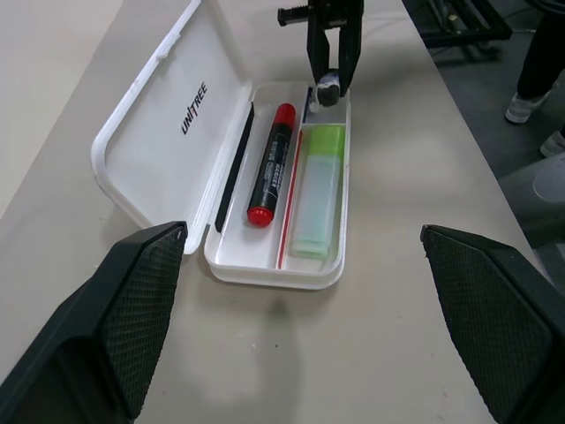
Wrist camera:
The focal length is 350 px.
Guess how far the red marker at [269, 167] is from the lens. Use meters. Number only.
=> 0.258
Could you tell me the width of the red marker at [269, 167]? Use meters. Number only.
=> 0.018
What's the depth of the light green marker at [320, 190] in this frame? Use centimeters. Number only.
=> 25.1
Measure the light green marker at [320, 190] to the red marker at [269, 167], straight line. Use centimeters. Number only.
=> 4.1
